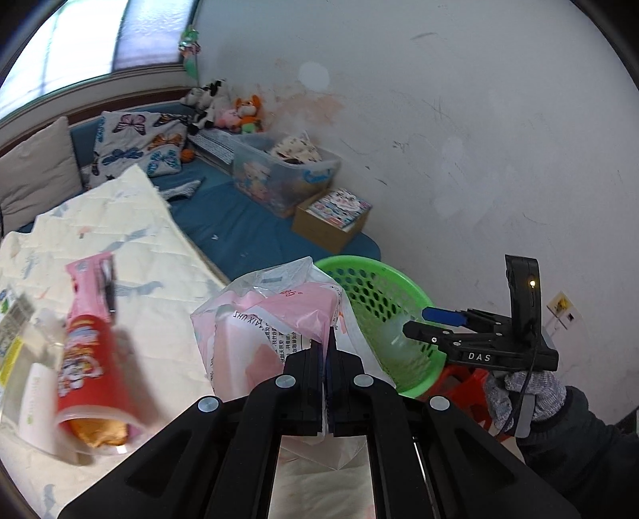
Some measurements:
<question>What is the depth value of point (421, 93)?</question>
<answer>64.6 centimeters</answer>
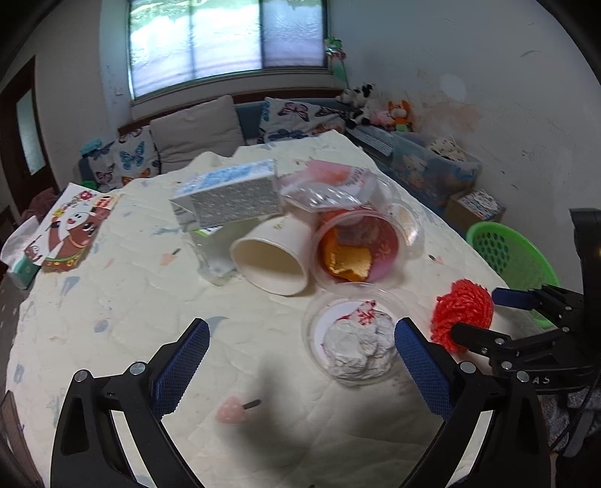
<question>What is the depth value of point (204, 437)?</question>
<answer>12.2 centimeters</answer>
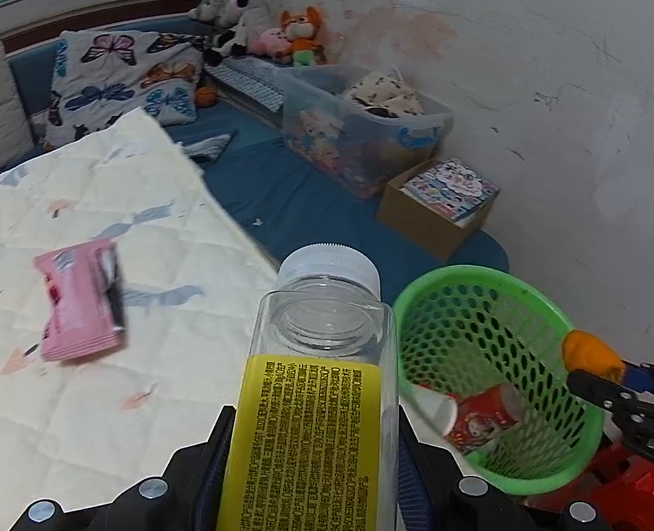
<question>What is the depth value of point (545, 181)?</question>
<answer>83.4 centimeters</answer>
